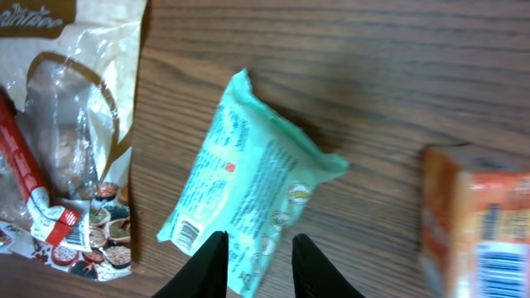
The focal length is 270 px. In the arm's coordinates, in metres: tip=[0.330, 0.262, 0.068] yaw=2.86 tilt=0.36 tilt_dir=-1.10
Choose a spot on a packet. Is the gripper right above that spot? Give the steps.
Packet: at (70, 40)
Going straight down, the gripper lands at: (283, 205)
Gap right in the picture ≈ -0.140 m
Gap up in the picture ≈ 0.090 m
Picture right, in the arm's axes = (cos(yaw), sin(yaw)) = (cos(2.86), sin(2.86)) = (-0.961, 0.278)
Picture up, in the arm's axes = (-sin(yaw), cos(yaw)) = (-0.278, -0.961)
Move = gap right * picture right + gap up * picture up = -0.140 * (-0.961, 0.278) + 0.090 * (-0.278, -0.961) = (0.110, -0.125) m
New position = tip + move = (0.330, 0.262) + (0.110, -0.125) = (0.440, 0.137) m
Length of the move = sqrt(0.110^2 + (-0.125)^2) = 0.167 m
Lined up (within 0.02 m)? 0.167 >= 0.02, so no
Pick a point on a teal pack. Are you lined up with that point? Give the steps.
Teal pack: at (262, 165)
Going straight down, the gripper lands at: (283, 205)
Gap right in the picture ≈ -0.013 m
Gap up in the picture ≈ 0.018 m
Picture right, in the arm's axes = (cos(yaw), sin(yaw)) = (cos(2.86), sin(2.86)) = (-0.961, 0.278)
Picture up, in the arm's axes = (-sin(yaw), cos(yaw)) = (-0.278, -0.961)
Move = gap right * picture right + gap up * picture up = -0.013 * (-0.961, 0.278) + 0.018 * (-0.278, -0.961) = (0.007, -0.021) m
New position = tip + move = (0.330, 0.262) + (0.007, -0.021) = (0.337, 0.241) m
Length of the move = sqrt(0.007^2 + (-0.021)^2) = 0.022 m
Lined up (within 0.02 m)? 0.022 >= 0.02, so no
